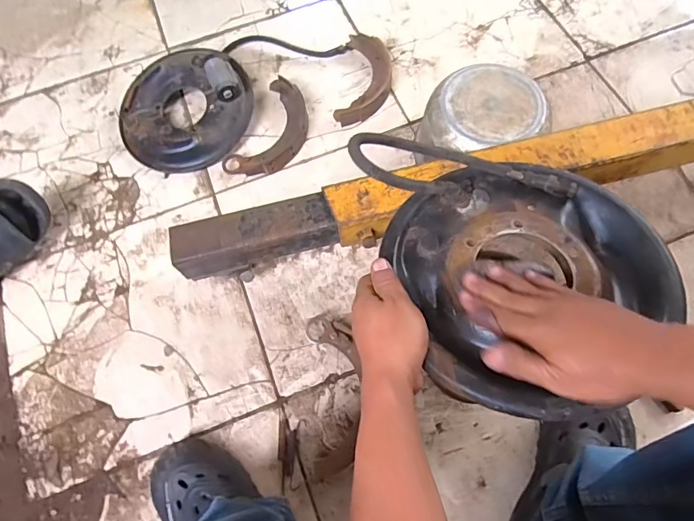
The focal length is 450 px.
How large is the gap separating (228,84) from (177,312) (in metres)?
0.425

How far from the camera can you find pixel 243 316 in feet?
2.465

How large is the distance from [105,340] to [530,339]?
677mm

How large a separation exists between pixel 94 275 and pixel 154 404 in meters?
0.264

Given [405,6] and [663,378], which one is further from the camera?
[405,6]

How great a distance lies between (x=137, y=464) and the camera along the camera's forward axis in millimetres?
673

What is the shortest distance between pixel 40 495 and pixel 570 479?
0.730 metres

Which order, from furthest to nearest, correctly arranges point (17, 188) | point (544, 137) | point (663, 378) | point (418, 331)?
1. point (17, 188)
2. point (544, 137)
3. point (418, 331)
4. point (663, 378)

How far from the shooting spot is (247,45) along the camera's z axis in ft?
3.166

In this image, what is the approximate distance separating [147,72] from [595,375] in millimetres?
939

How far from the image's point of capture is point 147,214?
0.835 metres

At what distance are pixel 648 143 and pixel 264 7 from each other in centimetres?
82.5

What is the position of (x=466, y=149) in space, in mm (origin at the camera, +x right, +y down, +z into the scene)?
(192, -179, 719)

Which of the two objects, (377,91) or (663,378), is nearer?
(663,378)

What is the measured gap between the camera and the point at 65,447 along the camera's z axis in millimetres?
689

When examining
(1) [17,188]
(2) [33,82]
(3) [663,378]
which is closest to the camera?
(3) [663,378]

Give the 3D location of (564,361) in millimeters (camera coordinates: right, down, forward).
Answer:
(161, 75, 333)

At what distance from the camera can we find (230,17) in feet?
3.293

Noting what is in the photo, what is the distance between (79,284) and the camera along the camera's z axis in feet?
2.598

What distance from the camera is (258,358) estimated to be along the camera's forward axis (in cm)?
72.2

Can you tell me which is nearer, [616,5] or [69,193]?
[69,193]

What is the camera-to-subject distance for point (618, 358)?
0.309 m

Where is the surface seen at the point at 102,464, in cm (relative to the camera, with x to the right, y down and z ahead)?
(-36.8, 30.8, 67.7)
